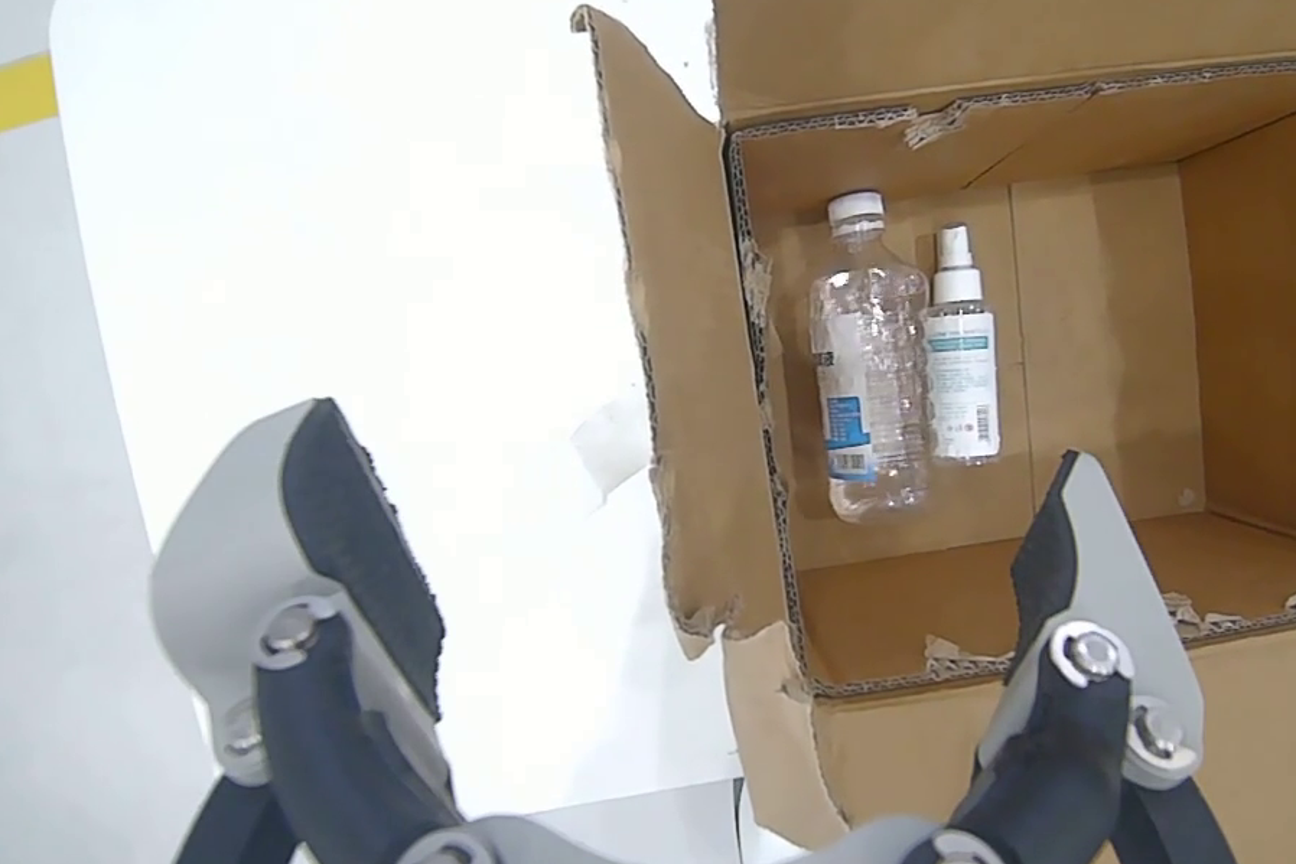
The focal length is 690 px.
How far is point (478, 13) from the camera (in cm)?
41.0
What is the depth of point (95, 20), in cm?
40.5
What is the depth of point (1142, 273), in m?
0.429
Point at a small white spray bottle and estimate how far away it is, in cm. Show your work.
Location: (966, 358)
Opposite edges: (956, 225), (966, 463)
Span in pixels = √((966 − 956)² + (463 − 225)²) = 238 px
Actual span ≈ 13.9 cm
Distance = focal length × actual span / span in pixels = 690 × 13.9 / 238 = 40.3 cm
